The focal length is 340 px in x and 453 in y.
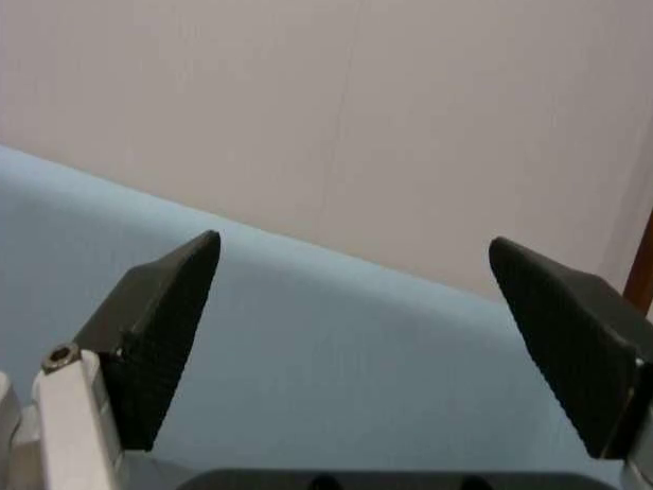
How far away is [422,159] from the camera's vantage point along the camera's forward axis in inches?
28.16

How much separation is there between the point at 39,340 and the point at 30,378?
0.064m

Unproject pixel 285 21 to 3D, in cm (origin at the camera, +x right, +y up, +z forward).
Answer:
(-7.8, 31.9, 65.9)

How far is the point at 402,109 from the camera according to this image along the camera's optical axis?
2.277ft

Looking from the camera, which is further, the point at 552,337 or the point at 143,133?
the point at 143,133

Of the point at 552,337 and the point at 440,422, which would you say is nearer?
the point at 552,337

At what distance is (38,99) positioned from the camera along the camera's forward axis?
686 mm

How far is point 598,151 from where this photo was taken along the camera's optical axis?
710mm

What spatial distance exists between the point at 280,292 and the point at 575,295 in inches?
22.17

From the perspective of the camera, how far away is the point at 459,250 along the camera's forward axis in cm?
74.6

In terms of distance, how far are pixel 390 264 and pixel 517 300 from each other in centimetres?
65.5

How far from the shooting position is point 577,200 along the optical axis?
0.728 meters

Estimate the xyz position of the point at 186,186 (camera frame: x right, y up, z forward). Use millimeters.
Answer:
(-298, 93, 727)

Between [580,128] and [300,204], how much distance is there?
58.6 centimetres

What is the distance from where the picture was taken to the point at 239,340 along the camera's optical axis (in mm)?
638

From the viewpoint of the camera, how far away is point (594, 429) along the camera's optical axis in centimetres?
8.3

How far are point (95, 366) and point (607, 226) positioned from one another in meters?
0.940

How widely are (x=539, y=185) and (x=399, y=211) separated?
29.3cm

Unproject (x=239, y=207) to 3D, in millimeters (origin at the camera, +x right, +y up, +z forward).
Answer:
(-188, 60, 738)

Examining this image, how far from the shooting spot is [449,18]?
65.1cm

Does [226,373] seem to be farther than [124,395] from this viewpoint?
Yes
